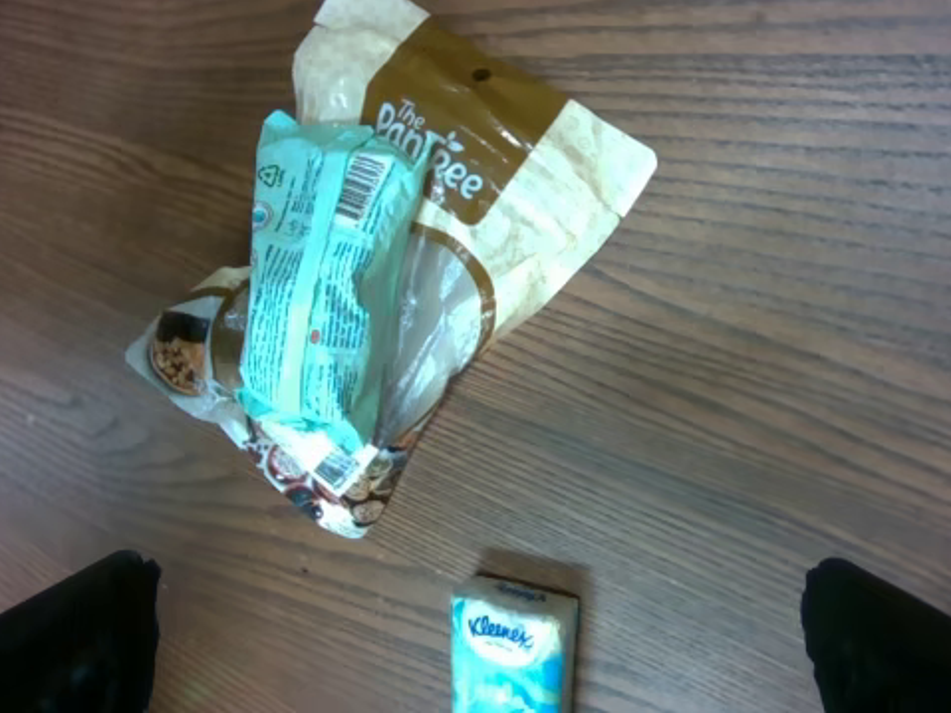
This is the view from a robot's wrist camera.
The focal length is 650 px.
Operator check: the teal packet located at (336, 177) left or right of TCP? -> Going by the photo, left.
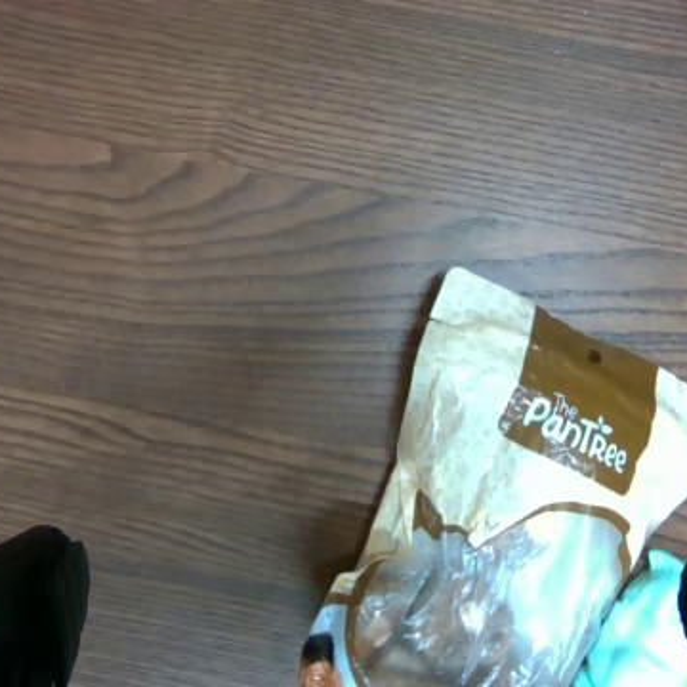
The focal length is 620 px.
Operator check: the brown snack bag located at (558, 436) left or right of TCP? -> Going by the photo, right.
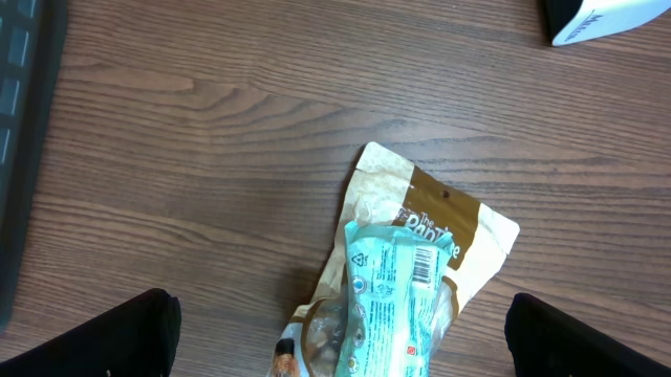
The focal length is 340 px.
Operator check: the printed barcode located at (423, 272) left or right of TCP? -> Going by the photo, right.
